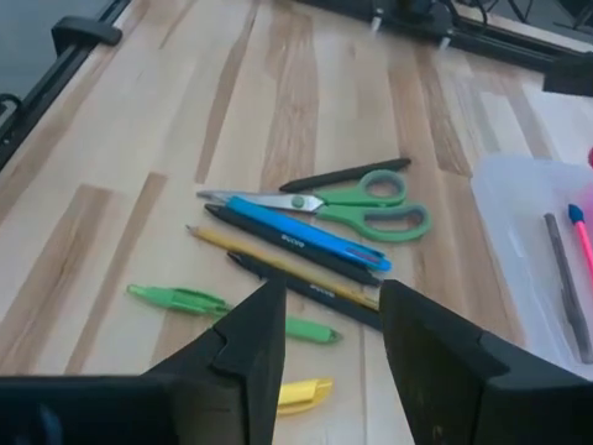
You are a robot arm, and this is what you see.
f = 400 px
With y measured upward from the image's bottom edge, which of the yellow pen at (216, 239) or the grey pen at (576, 320) comes first when sorting by y descending?
the yellow pen

If the arm was aimed at the pink pen at (573, 210) but stopped at the yellow pen at (216, 239), on which side of its target did it miss, right or left?
left

Held up as a printed transparency and seen from its printed side, which side of the yellow pen at (216, 239) would the pink pen at (573, 210) be on, left or right?
right

After applying np.flipud to the image, which would appear lower, the yellow pen at (216, 239) or the grey pen at (576, 320)?
the yellow pen

Which side, right or left, should the arm veer to avoid clipping the grey pen at (576, 320)?
left

